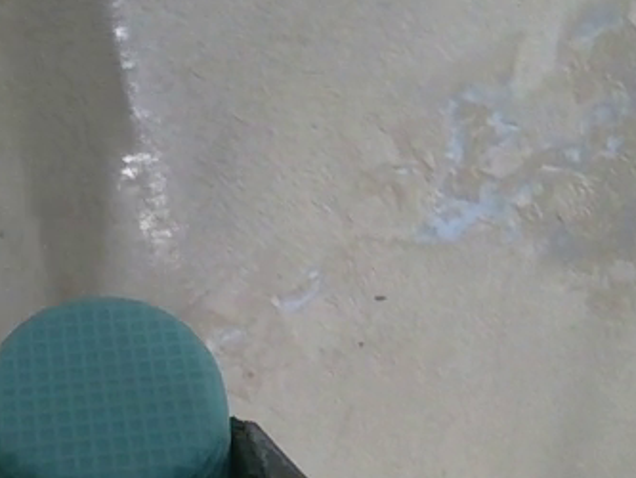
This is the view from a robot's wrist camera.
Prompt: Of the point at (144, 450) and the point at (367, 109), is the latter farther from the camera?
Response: yes

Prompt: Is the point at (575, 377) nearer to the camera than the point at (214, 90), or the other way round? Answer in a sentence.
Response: The nearer to the camera, of the point at (214, 90) and the point at (575, 377), is the point at (214, 90).

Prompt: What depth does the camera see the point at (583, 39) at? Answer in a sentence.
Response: From the viewpoint of this photo, the point at (583, 39) is 20.4 centimeters away.

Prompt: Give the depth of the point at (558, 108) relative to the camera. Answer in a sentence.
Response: The camera sees the point at (558, 108) at a depth of 21.2 centimeters.

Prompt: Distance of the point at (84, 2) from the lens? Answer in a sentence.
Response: Judging by eye, the point at (84, 2) is 15.7 centimeters from the camera.

